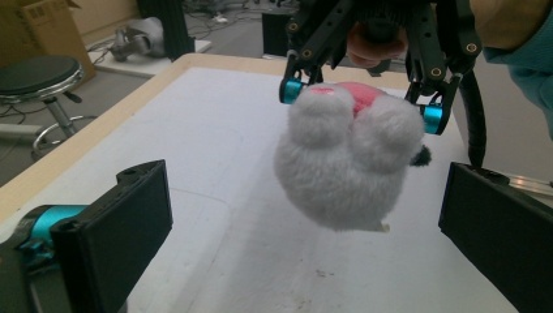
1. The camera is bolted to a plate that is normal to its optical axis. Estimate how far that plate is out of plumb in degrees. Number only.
41
